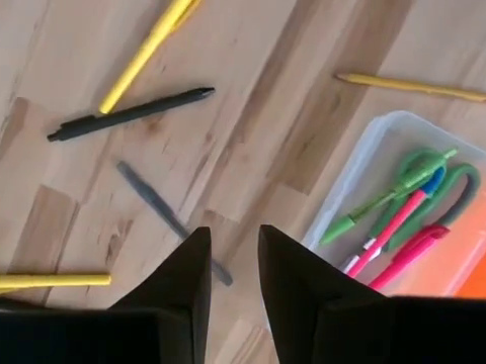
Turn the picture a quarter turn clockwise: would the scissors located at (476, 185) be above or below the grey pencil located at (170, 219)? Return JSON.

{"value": "below"}

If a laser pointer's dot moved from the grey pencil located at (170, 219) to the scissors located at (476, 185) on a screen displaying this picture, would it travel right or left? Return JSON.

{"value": "right"}

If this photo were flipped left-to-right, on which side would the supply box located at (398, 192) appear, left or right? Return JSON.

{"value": "left"}

